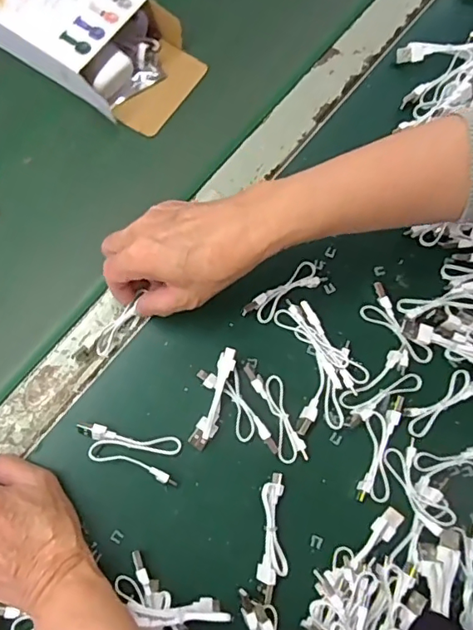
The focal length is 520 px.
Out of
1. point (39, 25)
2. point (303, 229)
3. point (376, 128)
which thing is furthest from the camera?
point (376, 128)

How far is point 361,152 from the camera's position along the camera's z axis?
34.8 centimetres

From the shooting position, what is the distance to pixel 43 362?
0.40 meters

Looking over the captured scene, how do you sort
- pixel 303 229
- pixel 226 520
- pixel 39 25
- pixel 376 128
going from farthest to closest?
pixel 376 128 → pixel 39 25 → pixel 226 520 → pixel 303 229

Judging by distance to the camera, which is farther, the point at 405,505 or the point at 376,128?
the point at 376,128

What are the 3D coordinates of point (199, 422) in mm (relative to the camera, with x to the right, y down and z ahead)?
(-30, 81, 389)

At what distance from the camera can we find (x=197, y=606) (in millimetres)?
350

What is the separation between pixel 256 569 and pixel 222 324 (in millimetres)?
179

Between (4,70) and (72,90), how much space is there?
7.5cm

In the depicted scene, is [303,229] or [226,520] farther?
[226,520]

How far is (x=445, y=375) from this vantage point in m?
0.43

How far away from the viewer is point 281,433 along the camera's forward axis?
1.302ft

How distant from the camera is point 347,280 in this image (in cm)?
44.1

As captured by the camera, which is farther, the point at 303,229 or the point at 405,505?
the point at 405,505

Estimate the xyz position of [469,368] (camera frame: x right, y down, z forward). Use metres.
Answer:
(0.174, 0.041, 0.425)

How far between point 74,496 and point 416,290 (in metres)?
0.31

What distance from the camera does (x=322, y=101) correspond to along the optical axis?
1.597 feet

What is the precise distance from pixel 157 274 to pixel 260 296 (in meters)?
0.10

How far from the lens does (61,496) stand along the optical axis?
13.76 inches

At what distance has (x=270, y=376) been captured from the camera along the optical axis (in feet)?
1.33

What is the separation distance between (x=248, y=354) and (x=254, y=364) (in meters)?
0.01

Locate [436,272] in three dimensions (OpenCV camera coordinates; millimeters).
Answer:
(158, -35, 448)

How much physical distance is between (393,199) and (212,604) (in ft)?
0.97
